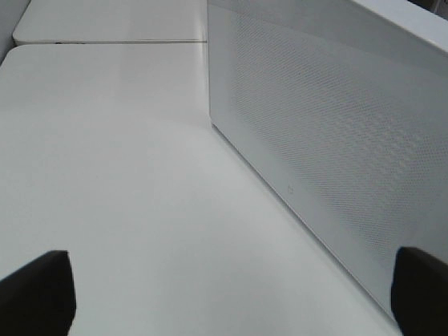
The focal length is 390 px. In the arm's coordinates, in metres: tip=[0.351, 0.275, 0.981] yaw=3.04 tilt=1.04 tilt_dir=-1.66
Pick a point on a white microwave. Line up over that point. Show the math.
White microwave: pixel (355, 102)
Where the gripper would land: below the image
Gap right in the image ≈ 0.089 m
Gap up in the image ≈ 0.172 m
Image right, in the arm's axes = (cos(yaw), sin(yaw)) = (cos(3.04), sin(3.04)) = (-0.995, 0.101)
Image up, in the arm's axes = (-sin(yaw), cos(yaw)) = (-0.101, -0.995)
Move = gap right * image right + gap up * image up = 0.089 * (-0.995, 0.101) + 0.172 * (-0.101, -0.995) = (-0.106, -0.162) m
Goal = tip + move = (0.351, 0.275) + (-0.106, -0.162) = (0.245, 0.113) m
Length of the move = sqrt((-0.106)^2 + (-0.162)^2) = 0.194 m
Lined up to begin with (within 0.02 m)? 0.194 >= 0.02, so no
